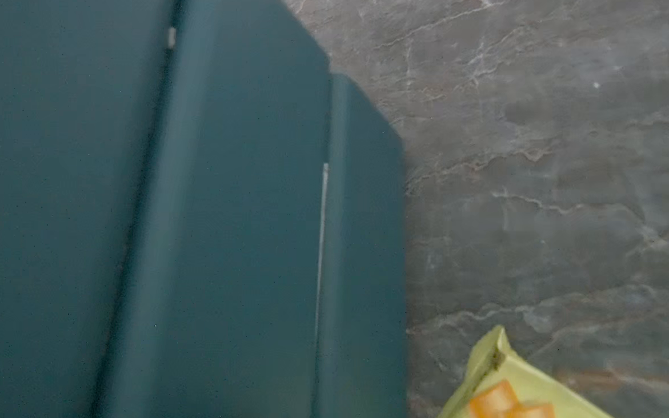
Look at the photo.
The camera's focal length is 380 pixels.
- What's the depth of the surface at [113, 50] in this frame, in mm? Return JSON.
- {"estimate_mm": 75}
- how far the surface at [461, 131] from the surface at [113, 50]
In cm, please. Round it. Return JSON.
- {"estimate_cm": 18}
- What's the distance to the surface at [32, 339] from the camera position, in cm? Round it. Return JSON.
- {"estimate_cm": 6}
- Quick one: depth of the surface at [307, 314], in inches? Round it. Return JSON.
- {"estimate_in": 5}
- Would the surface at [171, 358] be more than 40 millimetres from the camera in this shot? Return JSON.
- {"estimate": true}
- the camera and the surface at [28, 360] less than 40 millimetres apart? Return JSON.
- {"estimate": false}
